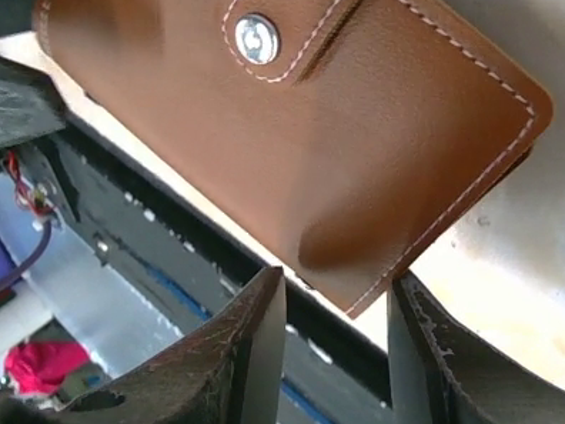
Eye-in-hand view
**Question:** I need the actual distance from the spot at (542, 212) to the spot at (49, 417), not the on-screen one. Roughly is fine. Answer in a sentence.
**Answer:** The vector from the spot at (542, 212) to the spot at (49, 417) has a length of 115 mm.

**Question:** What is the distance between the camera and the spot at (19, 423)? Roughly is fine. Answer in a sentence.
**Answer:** Relative to the camera, the spot at (19, 423) sits at a depth of 36 mm.

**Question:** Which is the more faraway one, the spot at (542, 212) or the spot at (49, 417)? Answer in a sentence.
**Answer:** Between the spot at (49, 417) and the spot at (542, 212), the one that lies farther from the camera is the spot at (542, 212).

